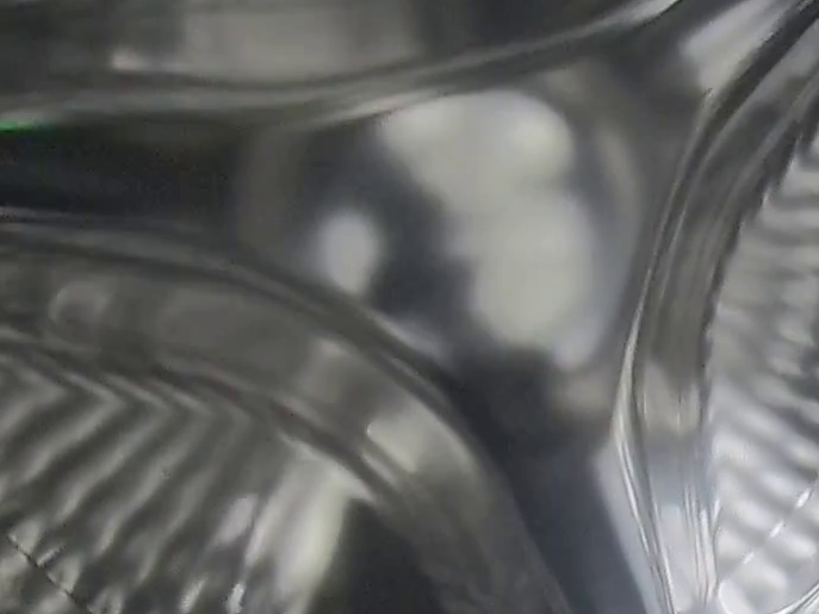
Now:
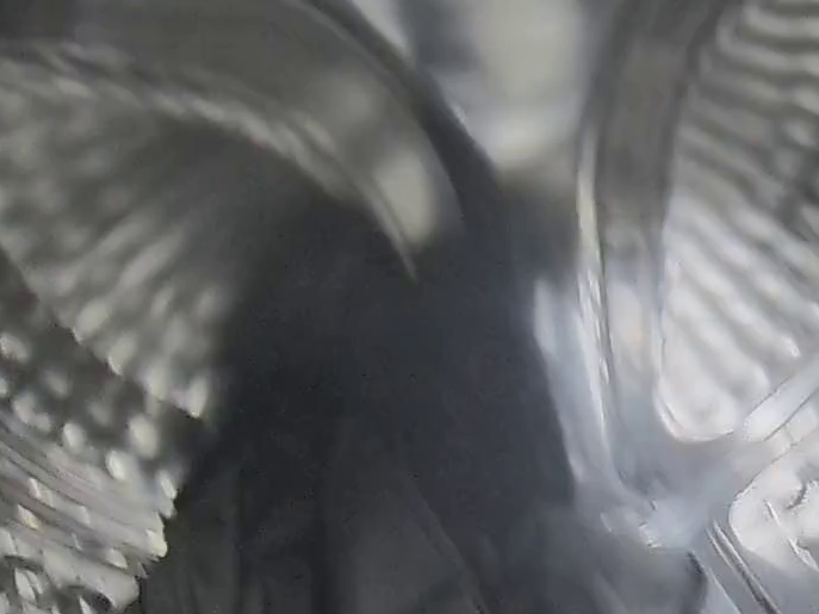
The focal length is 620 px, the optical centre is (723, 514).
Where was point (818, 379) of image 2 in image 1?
out of view
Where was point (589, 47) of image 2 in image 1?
[610, 283]
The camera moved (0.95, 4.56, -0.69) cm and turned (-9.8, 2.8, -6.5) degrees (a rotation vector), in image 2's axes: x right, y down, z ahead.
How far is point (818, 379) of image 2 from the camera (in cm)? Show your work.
Match in image 1: out of view, so can't triangulate
Estimated depth ≈ 33.7 cm
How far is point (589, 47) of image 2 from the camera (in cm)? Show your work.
Match in image 1: (610, 283)
Lens distortion: too large to triangulate
Estimated depth ≈ 15.6 cm
